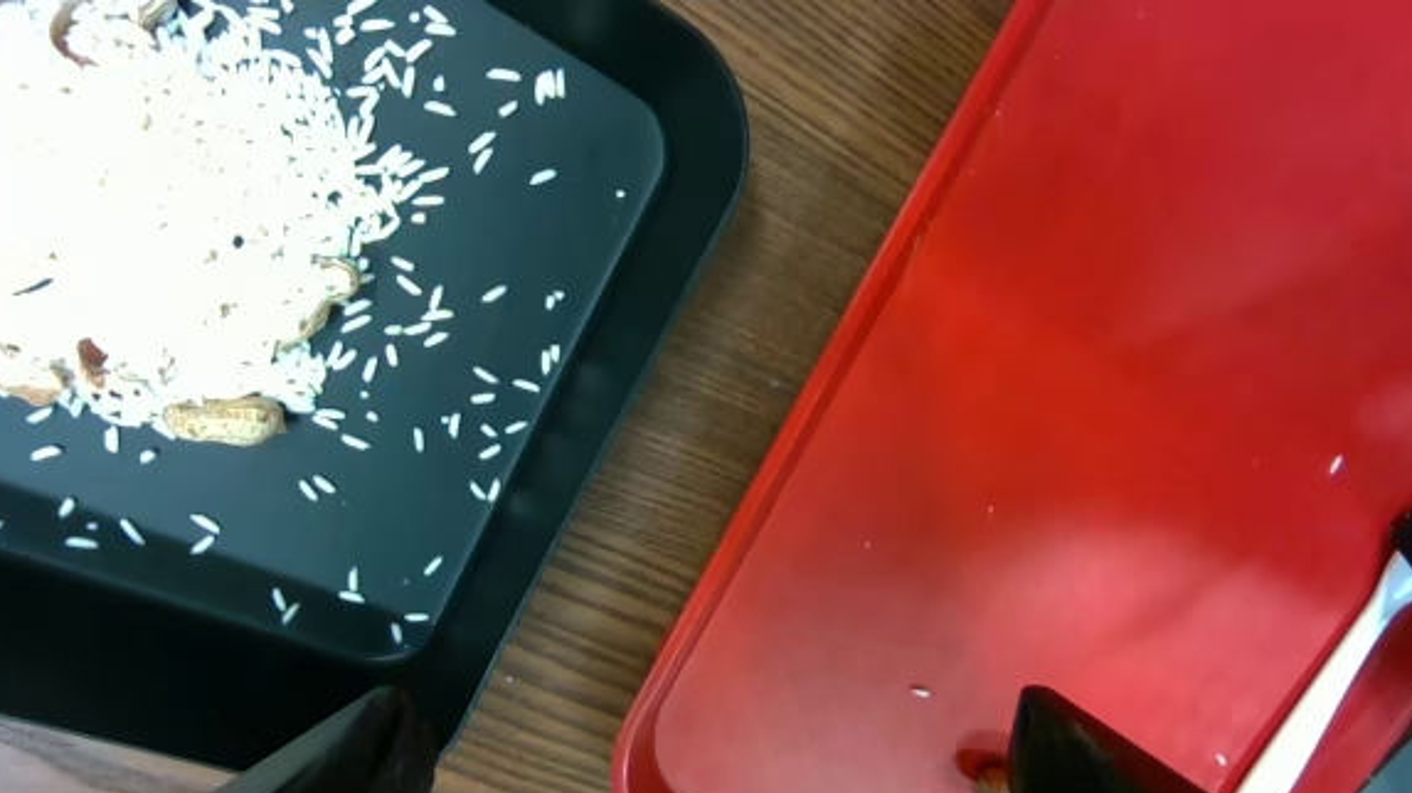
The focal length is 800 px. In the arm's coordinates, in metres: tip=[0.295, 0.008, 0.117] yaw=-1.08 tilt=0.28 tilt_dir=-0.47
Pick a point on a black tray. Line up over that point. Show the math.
Black tray: at (92, 656)
Going straight down, the gripper lands at: (607, 432)
Offset right in the image: about -0.121 m
Offset up in the image: about -0.040 m
Image right, in the arm's axes = (cos(yaw), sin(yaw)) = (cos(-1.08), sin(-1.08)) = (0.471, -0.882)
Image up, in the arm's axes = (-sin(yaw), cos(yaw)) = (0.882, 0.471)
Move = offset right * image right + offset up * image up = -0.121 * (0.471, -0.882) + (-0.040) * (0.882, 0.471) = (-0.092, 0.088) m
Goal = tip + move = (0.295, 0.008) + (-0.092, 0.088) = (0.203, 0.096) m
Distance to move = sqrt((-0.092)^2 + 0.088^2) = 0.127 m
Lined up before the move (within 0.02 m)? 0.127 >= 0.02, so no
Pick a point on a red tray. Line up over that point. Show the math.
Red tray: at (1159, 373)
Going straight down, the gripper lands at: (607, 432)
Offset right in the image: about 0.173 m
Offset up in the image: about 0.010 m
Image right, in the arm's axes = (cos(yaw), sin(yaw)) = (cos(-1.08), sin(-1.08)) = (0.471, -0.882)
Image up, in the arm's axes = (-sin(yaw), cos(yaw)) = (0.882, 0.471)
Move = offset right * image right + offset up * image up = 0.173 * (0.471, -0.882) + 0.010 * (0.882, 0.471) = (0.090, -0.148) m
Goal = tip + move = (0.295, 0.008) + (0.090, -0.148) = (0.385, -0.140) m
Distance to move = sqrt(0.090^2 + (-0.148)^2) = 0.173 m
Lined up before the move (within 0.02 m)? 0.173 >= 0.02, so no
